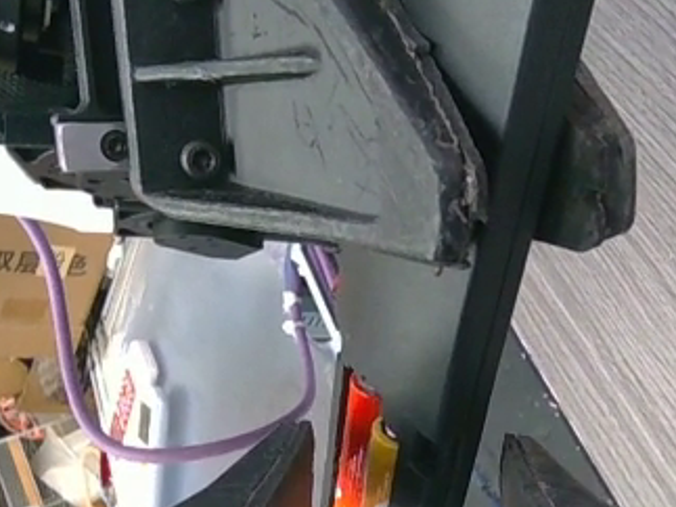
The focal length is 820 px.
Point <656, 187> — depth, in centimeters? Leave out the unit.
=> 30.5
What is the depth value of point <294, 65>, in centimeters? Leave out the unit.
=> 12.1
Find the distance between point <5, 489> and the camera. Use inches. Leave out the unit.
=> 133.0
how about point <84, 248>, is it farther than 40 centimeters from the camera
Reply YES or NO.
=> YES
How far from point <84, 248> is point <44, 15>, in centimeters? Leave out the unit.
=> 71.7
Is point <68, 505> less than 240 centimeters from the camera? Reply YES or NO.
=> NO
